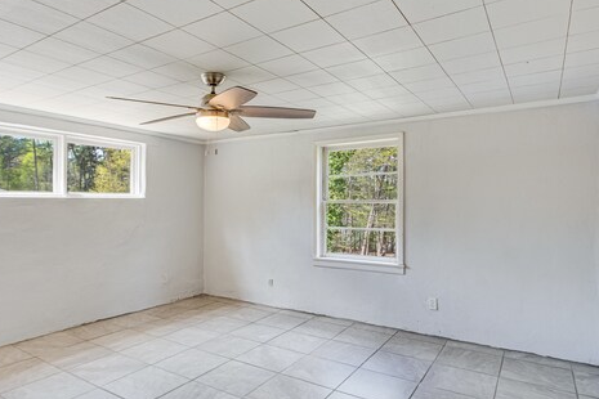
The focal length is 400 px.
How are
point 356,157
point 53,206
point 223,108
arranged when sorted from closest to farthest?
point 223,108 → point 53,206 → point 356,157

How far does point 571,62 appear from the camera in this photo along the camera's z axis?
2.84 meters

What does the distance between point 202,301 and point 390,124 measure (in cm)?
352

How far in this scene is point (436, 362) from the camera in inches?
146

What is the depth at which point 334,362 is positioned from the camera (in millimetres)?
3643

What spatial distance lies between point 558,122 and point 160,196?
15.1 ft

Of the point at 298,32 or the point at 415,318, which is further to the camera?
the point at 415,318

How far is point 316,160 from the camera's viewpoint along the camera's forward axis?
5.13 meters

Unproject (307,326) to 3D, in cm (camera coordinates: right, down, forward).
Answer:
(8, 147, 465)

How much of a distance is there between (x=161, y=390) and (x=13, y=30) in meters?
2.62

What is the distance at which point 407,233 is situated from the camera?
4.54 meters

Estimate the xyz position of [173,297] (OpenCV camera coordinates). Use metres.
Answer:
(-1.82, 1.41, 5.58)

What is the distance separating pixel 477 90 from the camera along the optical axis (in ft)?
11.5

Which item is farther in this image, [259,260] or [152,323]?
[259,260]

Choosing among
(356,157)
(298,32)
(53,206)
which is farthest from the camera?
(356,157)

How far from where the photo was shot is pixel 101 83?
121 inches

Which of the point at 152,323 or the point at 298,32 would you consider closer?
the point at 298,32

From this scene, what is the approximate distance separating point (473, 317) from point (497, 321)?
8.5 inches

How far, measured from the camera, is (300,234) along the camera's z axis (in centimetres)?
522

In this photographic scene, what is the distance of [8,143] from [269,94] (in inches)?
112

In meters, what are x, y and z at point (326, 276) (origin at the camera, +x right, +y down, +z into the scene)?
(0.32, 0.96, 5.04)

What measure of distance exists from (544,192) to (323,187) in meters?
2.35

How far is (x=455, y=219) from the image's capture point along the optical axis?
4304 mm
